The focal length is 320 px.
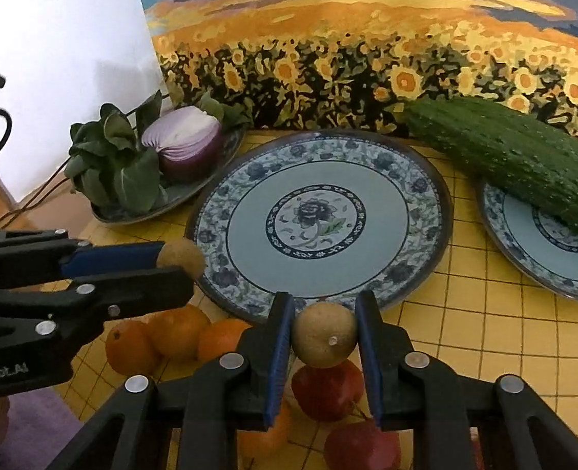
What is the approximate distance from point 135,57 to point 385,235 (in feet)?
1.349

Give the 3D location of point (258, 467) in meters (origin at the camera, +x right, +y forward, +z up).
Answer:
(-0.018, 0.120, -0.111)

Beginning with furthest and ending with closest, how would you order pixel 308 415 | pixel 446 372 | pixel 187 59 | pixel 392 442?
pixel 187 59, pixel 308 415, pixel 392 442, pixel 446 372

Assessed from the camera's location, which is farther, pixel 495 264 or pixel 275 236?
pixel 275 236

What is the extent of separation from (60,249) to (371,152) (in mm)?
221

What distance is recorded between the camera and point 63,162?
40.8 centimetres

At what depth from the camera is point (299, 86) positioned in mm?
271

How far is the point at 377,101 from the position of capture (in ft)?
0.825

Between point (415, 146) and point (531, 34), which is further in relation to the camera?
point (415, 146)

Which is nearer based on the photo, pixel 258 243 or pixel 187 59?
pixel 258 243

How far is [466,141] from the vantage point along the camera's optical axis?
0.170 metres

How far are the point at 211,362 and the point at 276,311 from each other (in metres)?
0.033

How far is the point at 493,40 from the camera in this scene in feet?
0.544

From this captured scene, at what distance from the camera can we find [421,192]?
19.6cm

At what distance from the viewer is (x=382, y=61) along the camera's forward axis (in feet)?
0.728

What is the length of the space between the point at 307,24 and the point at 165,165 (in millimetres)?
166

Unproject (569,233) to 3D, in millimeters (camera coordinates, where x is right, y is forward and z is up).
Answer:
(185, 149, -2)

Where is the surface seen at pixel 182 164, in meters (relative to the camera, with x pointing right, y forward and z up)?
(-0.085, 0.234, 0.054)

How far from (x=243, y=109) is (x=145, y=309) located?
0.257m

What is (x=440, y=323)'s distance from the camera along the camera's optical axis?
0.147 meters

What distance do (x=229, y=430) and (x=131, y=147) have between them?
10.04 inches

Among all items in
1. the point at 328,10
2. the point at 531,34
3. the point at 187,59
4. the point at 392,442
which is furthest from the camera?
the point at 187,59

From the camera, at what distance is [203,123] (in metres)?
0.250
